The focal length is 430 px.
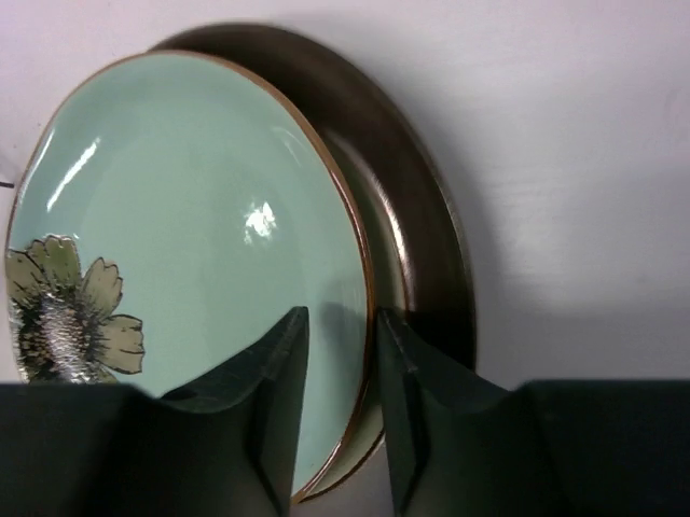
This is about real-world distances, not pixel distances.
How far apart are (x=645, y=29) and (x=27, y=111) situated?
0.344 m

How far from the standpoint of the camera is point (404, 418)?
0.072 metres

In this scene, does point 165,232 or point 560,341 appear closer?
point 560,341

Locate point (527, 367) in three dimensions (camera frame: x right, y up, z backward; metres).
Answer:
(0.062, -0.037, -0.141)

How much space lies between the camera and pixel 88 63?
9.84 inches

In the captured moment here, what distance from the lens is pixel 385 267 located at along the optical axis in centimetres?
14.0

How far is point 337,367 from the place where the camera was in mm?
150

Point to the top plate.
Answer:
(195, 248)

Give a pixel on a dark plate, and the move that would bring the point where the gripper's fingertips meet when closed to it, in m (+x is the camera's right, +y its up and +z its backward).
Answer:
(423,215), offset (0.026, 0.034, 0.011)

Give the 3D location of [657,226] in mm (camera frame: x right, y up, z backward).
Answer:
(92, 9, -123)

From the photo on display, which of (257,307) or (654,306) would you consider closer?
(654,306)

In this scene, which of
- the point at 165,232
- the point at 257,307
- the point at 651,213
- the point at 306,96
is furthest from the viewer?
the point at 165,232

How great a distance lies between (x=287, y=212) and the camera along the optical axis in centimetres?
15.6

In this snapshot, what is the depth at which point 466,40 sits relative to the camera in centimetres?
14.6

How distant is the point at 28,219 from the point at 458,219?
0.699ft

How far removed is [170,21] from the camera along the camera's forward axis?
21.6 cm

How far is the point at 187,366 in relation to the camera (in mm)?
190

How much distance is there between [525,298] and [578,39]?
0.083 meters

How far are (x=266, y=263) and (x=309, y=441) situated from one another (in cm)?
6.9
